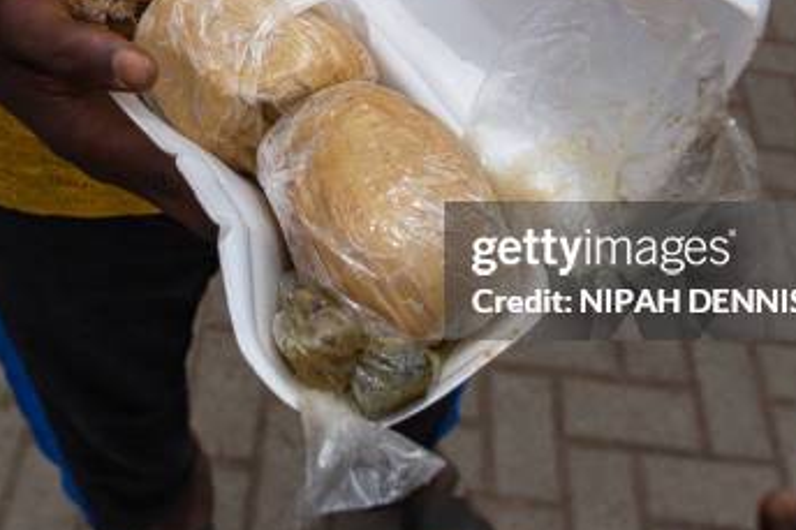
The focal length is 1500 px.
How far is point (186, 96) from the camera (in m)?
0.79
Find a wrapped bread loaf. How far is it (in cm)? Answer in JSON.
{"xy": [373, 202], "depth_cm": 73.8}
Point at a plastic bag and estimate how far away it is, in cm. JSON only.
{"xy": [612, 105], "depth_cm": 76.8}
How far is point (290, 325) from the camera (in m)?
0.73
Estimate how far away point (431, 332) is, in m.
0.73
